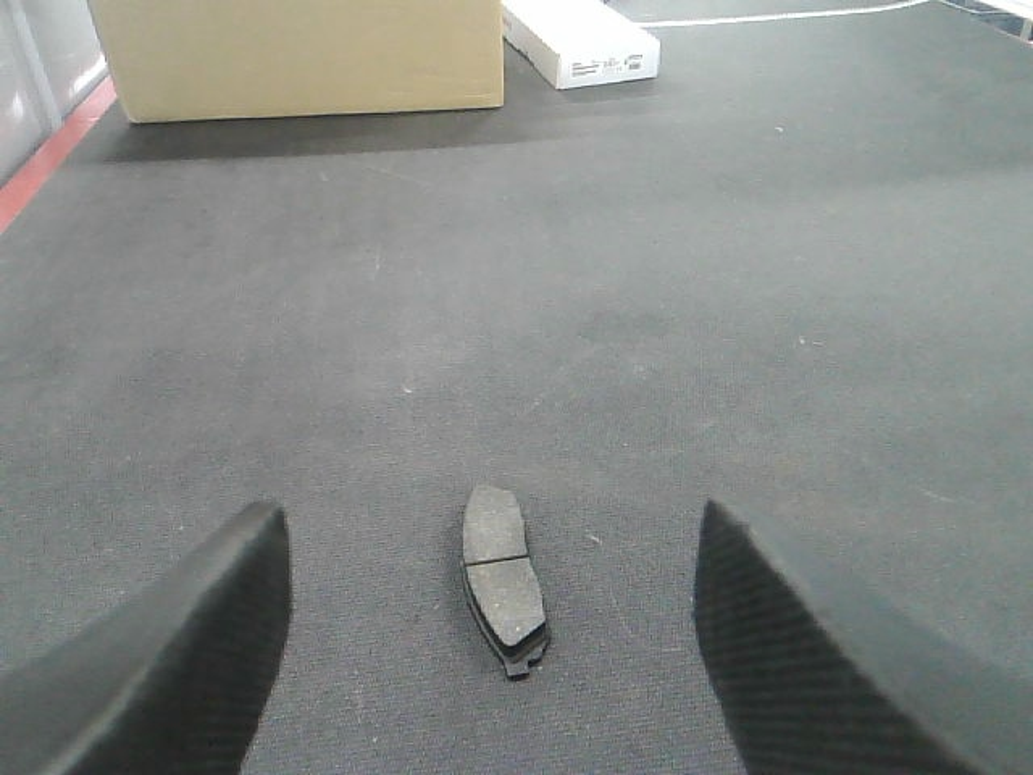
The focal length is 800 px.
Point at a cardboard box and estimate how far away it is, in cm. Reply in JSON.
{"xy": [188, 60], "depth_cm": 91.1}
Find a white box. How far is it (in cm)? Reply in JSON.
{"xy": [575, 41], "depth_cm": 102.8}
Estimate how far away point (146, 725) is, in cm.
7.1
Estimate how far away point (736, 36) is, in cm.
118.2
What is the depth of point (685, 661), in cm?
36.3
